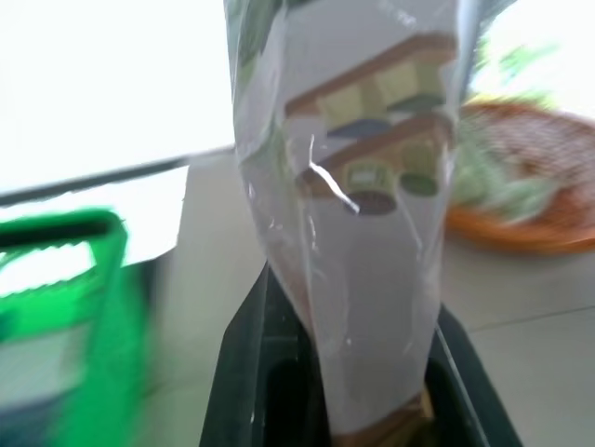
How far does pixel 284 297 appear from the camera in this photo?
0.216 feet

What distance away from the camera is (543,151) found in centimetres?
37.1

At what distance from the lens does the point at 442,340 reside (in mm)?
66

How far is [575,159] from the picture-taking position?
34.0cm

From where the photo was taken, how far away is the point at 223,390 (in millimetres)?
58

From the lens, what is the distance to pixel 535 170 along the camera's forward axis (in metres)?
0.362

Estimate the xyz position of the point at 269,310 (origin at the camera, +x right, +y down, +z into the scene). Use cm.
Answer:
(-0.5, 1.5, 6.4)

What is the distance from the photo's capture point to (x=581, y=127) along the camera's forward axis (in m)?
0.363

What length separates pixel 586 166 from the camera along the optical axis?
1.096 feet

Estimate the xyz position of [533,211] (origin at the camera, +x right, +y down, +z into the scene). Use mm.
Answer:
(215, -12, 332)

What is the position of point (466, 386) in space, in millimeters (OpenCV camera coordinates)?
(27, 26, 59)

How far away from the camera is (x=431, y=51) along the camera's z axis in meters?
0.070
